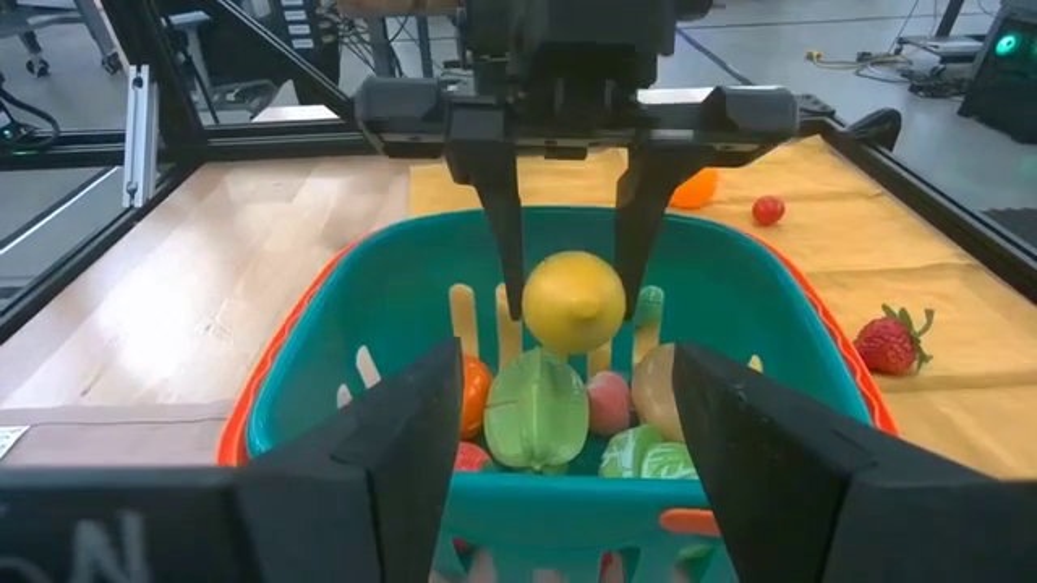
Not the length, the width: how wide is the yellow fruit seen at x=574, y=298?
A: 7.6 cm
B: 13.9 cm
C: 4.1 cm
C: 4.1 cm

In the actual world, the strawberry seen at x=887, y=342 is how far from the yellow fruit seen at x=574, y=298?
A: 22.2 cm
B: 41.3 cm
A: 22.2 cm

